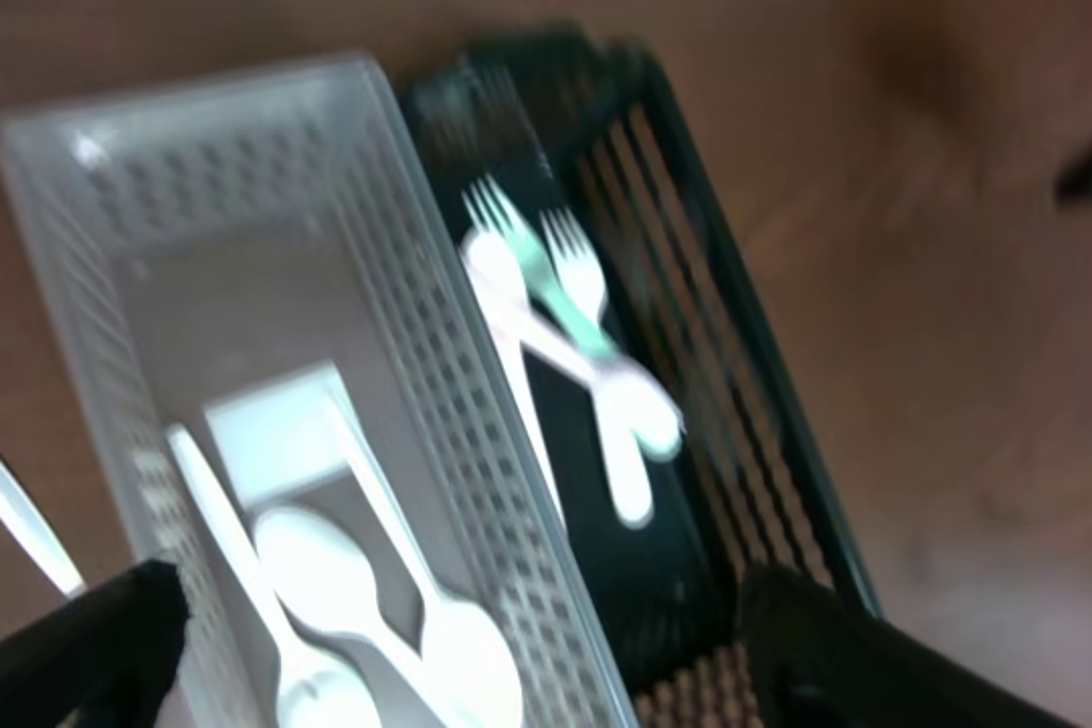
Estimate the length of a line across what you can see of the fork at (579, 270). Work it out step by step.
Actual span ≈ 6.3 cm
Edge pixels: (560, 211), (596, 324)
Span in the image = √((596 - 560)² + (324 - 211)²) = 119 px
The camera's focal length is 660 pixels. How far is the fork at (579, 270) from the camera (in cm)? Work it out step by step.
Depth = focal length · actual span / span in the image = 660 · 6.3 / 119 = 34.9 cm
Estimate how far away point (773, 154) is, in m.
0.410
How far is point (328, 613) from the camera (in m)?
0.283
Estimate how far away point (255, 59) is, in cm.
31.8
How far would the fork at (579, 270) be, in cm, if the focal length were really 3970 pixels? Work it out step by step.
Depth = focal length · actual span / span in the image = 3970 · 6.3 / 119 = 210.2 cm
